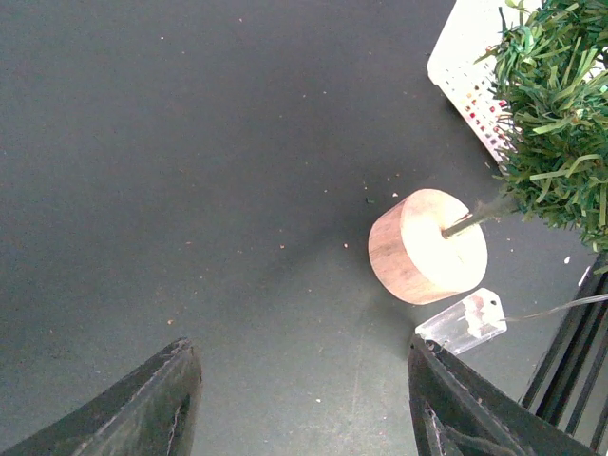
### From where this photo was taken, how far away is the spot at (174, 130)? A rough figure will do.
31 cm.

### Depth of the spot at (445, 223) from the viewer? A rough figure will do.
32 cm.

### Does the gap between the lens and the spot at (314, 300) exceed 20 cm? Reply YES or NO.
YES.

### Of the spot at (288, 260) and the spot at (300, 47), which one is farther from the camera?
The spot at (300, 47).

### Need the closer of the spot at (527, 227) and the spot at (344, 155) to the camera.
The spot at (344, 155).

